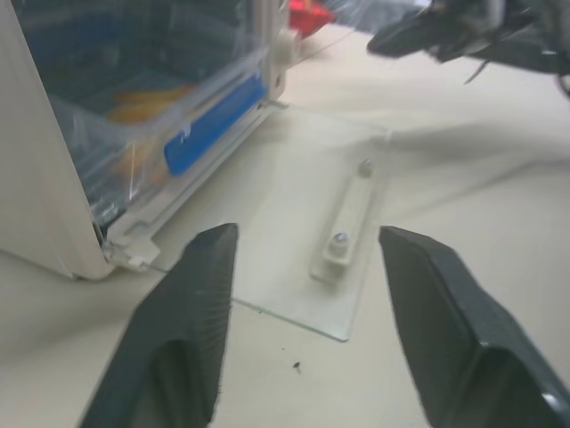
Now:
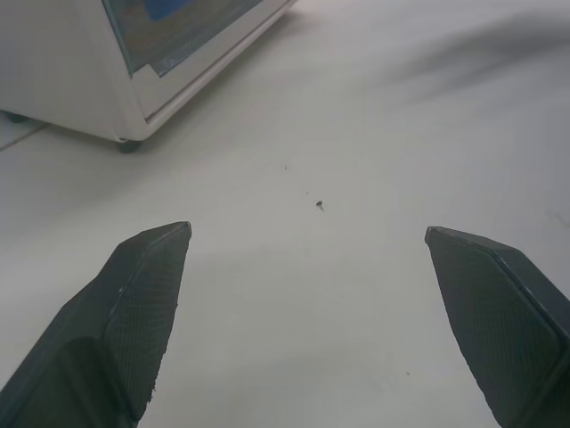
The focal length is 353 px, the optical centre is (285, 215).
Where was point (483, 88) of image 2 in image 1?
[452, 215]
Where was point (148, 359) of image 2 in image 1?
on the gripper
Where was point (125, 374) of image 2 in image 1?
on the gripper
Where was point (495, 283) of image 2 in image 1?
on the gripper
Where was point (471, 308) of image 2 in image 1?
on the gripper
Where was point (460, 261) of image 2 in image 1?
on the gripper
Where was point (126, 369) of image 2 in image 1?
on the gripper
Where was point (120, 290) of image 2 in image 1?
on the gripper
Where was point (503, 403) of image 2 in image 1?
on the gripper
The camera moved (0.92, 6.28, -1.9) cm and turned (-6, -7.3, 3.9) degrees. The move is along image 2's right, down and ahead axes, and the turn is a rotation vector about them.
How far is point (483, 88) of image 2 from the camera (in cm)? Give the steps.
In image 1: (452, 215)
Lens distortion: small
With the camera's turn undone = (452, 215) rotated by (6, 7.3, -3.9) degrees = (511, 163)
Disparity in y = 163 - 88 = 75 px
Pixels from centre = 163 - 215 = -52 px
Depth = (focal length · move down - pixels from centre · move ahead) / disparity = (353 · 6.28 - (-52) · (-1.9)) / 75 = (2216.84 - 98.8) / 75 = 2118.04 / 75 = 28.2 cm
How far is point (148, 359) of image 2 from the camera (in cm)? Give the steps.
In image 1: it moves with the camera, so can't triangulate
Depth by eye ≈ 7.2 cm
